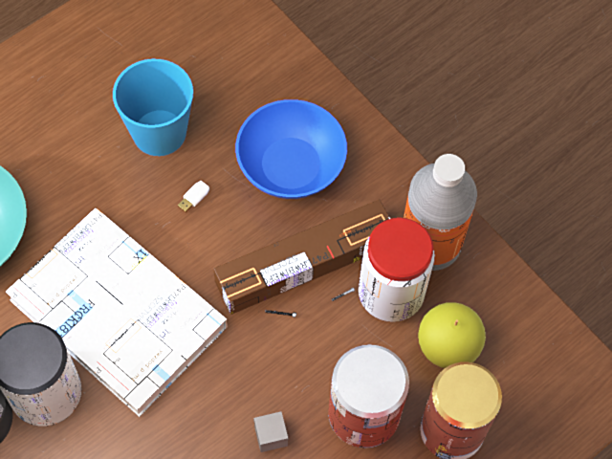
Quick one: depth of the plug near (193, 196) in m? Answer in a sentence.
=> The photo places the plug near (193, 196) at a depth of 1.43 m.
Quick one: depth of point (459, 212) in m? Tell me briefly.
=> The photo places point (459, 212) at a depth of 1.30 m.
Quick one: depth of the box near (297, 258) in m? Answer in a sentence.
=> The photo places the box near (297, 258) at a depth of 1.37 m.
Quick one: depth of point (451, 221) in m? Tell me briefly.
=> The photo places point (451, 221) at a depth of 1.30 m.
Quick one: depth of the bowl near (291, 148) in m? Answer in a sentence.
=> The photo places the bowl near (291, 148) at a depth of 1.47 m.
Quick one: depth of point (166, 69) in m? Tell me briefly.
=> The photo places point (166, 69) at a depth of 1.42 m.
